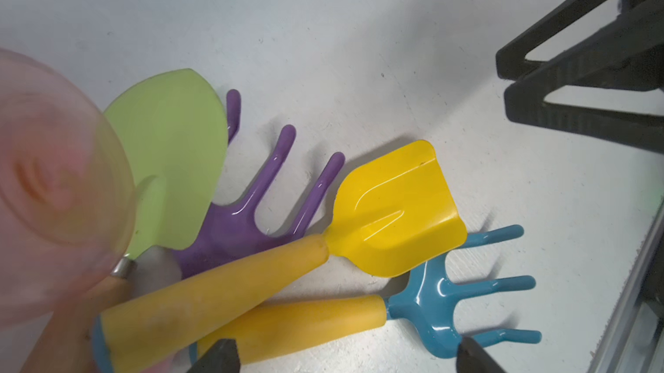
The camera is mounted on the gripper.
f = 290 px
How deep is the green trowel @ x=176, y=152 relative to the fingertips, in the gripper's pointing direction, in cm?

8.4 cm

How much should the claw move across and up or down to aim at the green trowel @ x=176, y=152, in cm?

8.0 cm to the left and 2.5 cm up

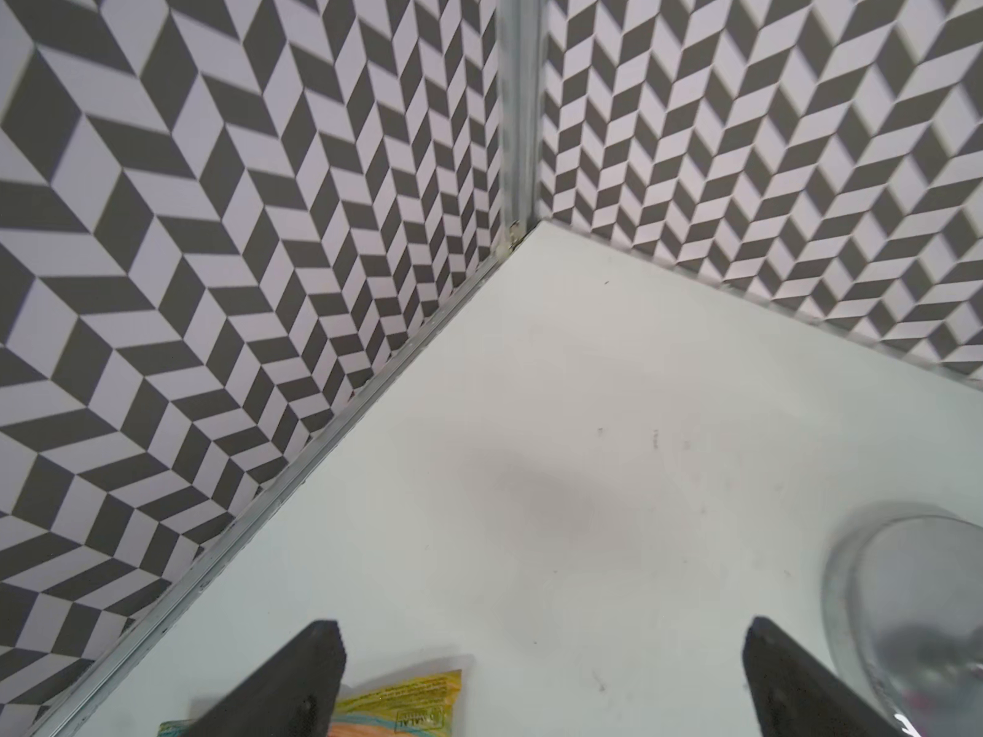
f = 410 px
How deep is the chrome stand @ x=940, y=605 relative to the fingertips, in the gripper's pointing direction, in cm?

9.2 cm

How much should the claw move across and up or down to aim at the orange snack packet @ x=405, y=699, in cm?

5.5 cm to the left and 15.0 cm down

